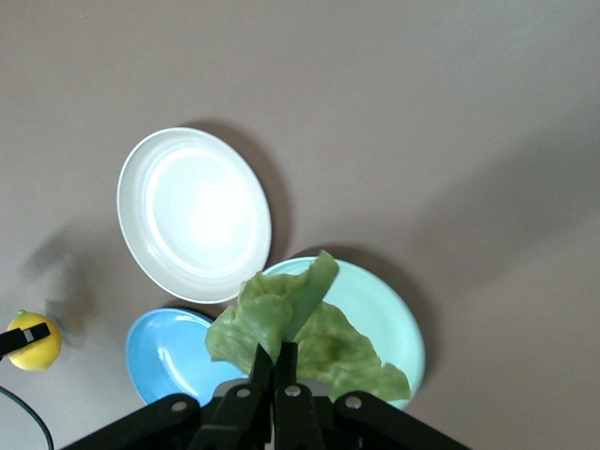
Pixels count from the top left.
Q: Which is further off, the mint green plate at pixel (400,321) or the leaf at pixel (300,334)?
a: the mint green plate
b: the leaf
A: a
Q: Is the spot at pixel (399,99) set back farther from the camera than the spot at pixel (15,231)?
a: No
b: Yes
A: a
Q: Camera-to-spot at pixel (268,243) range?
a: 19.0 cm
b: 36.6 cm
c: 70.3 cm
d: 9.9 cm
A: b
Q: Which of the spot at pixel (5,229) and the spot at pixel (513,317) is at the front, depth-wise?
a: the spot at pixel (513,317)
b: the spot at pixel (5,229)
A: a
